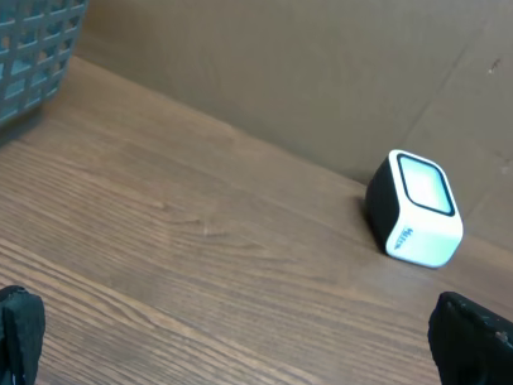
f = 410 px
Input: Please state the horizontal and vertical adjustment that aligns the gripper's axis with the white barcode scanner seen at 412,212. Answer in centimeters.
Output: Right by 20.3 cm, then down by 18.0 cm
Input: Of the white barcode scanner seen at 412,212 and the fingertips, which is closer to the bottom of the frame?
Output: The fingertips
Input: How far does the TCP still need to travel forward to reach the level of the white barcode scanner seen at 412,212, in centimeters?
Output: About 32.3 cm
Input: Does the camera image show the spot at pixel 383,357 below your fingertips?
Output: Yes
